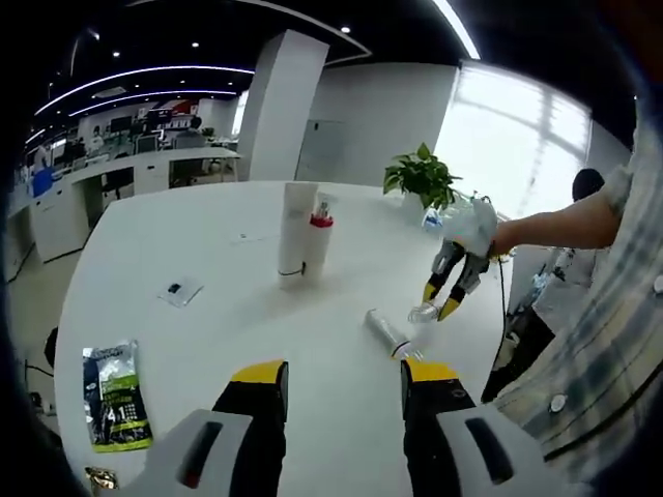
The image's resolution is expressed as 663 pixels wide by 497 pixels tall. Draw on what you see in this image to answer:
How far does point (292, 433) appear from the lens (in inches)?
7.01

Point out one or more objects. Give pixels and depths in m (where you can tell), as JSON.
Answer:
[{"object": "potted green plant", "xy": [421, 178], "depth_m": 0.927}, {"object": "red collar", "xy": [321, 222], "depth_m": 0.354}, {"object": "tall white tube", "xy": [294, 236], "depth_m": 0.335}, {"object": "green-and-black packet", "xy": [113, 395]}, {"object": "clear bottle", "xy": [423, 310]}, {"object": "big round white table", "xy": [207, 258], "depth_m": 0.394}]

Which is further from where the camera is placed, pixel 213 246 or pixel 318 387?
pixel 213 246

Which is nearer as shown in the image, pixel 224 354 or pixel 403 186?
pixel 224 354

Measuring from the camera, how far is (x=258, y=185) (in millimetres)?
933

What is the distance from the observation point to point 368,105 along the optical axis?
2476 mm

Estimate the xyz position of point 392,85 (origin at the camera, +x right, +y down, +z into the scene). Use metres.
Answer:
(0.671, -2.350, 2.148)

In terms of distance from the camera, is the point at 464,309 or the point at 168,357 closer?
the point at 168,357

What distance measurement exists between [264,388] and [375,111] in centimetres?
319.9

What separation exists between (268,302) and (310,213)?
159mm

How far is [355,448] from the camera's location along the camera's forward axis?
175 mm

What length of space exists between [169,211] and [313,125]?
3171mm

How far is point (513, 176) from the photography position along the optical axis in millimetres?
1597

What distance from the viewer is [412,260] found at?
618 millimetres

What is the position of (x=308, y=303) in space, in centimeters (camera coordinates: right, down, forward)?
(-5.7, 7.0, 36.5)

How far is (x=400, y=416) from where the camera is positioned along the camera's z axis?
0.218 metres

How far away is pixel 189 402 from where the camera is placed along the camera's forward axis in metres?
0.164

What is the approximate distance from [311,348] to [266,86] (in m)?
2.773
